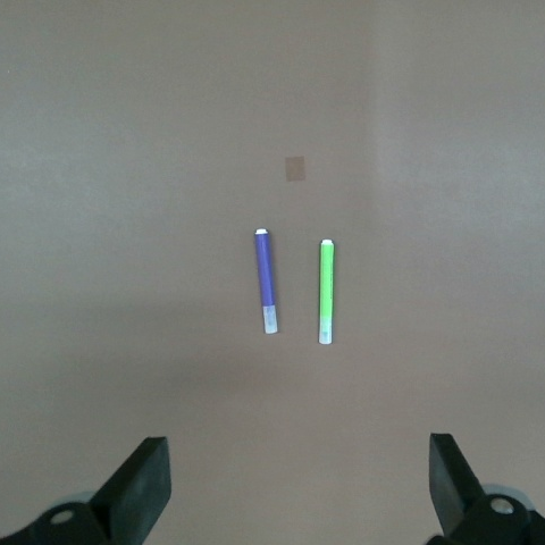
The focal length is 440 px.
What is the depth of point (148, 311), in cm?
56.7
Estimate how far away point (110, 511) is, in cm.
11.3
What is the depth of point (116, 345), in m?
0.570
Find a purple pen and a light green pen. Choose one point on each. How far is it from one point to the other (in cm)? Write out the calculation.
Purple pen: at (261, 235), depth ≈ 55.0 cm
Light green pen: at (327, 244), depth ≈ 55.2 cm
Gap in the image plane ≈ 8.3 cm
Depth gap = 55.2 - 55.0 = 0.2 cm
Distance = sqrt(gap in the image plane^2 + depth gap^2) = sqrt(8.3^2 + 0.2^2) = 8.3 cm
